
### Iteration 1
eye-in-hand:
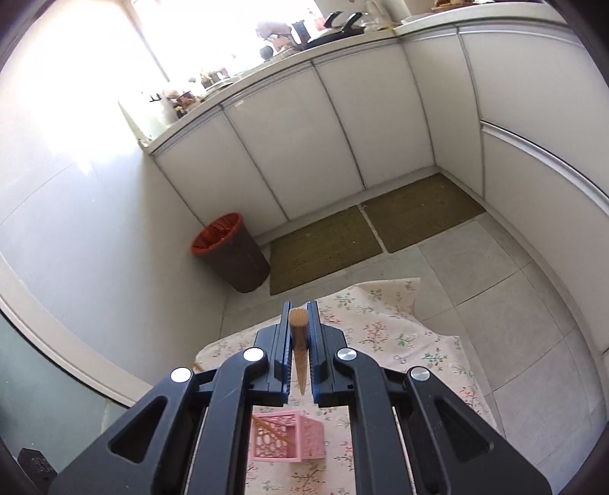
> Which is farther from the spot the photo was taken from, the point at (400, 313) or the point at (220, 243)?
the point at (220, 243)
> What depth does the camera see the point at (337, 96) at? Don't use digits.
seventy-eight centimetres
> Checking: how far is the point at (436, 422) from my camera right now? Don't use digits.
four centimetres
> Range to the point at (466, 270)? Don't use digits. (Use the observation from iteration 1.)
sixty-four centimetres

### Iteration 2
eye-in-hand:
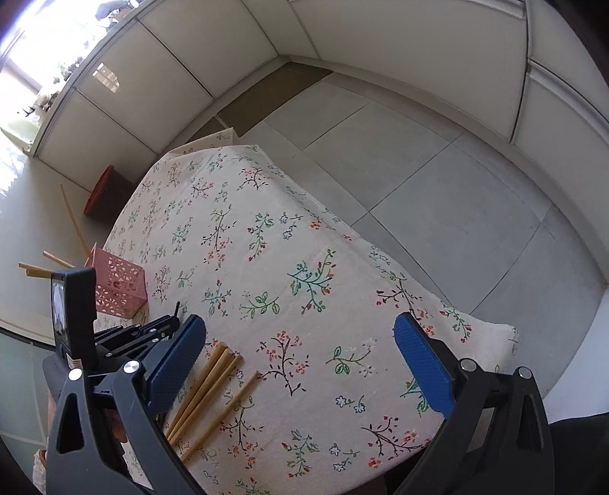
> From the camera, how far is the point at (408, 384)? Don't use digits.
fourteen centimetres
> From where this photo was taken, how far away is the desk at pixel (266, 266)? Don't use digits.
twenty-two centimetres
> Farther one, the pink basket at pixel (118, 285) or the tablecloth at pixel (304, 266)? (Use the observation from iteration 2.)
the pink basket
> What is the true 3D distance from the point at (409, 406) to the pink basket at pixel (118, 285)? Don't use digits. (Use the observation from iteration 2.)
thirty-seven centimetres

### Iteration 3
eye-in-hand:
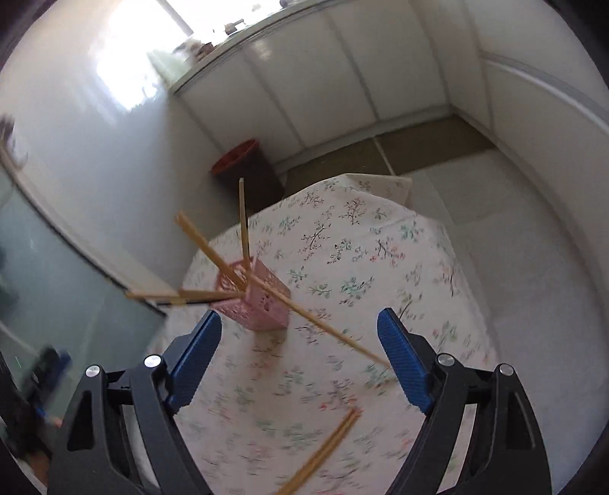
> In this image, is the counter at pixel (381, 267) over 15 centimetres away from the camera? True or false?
true

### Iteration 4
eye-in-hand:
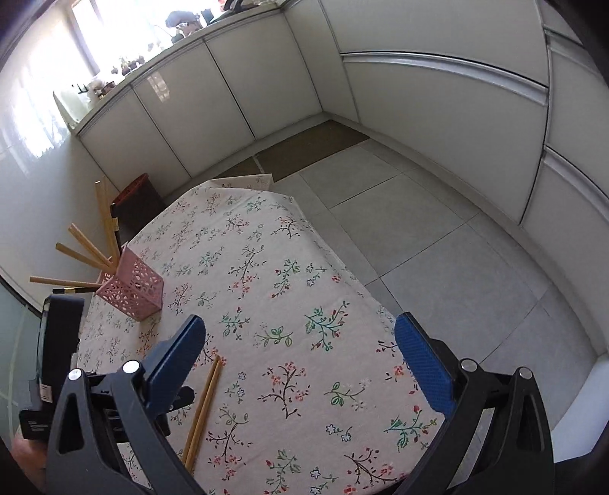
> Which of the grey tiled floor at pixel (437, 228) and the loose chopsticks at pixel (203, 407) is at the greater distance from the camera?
the grey tiled floor
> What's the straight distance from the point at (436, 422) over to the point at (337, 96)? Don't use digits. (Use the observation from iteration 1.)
one hundred centimetres
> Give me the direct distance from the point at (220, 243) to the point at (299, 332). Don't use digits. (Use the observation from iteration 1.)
eighty-one centimetres
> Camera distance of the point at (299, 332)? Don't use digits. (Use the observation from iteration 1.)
ten centimetres
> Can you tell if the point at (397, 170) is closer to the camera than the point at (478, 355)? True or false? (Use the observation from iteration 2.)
false
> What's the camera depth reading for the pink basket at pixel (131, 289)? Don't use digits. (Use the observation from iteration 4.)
twenty-eight centimetres
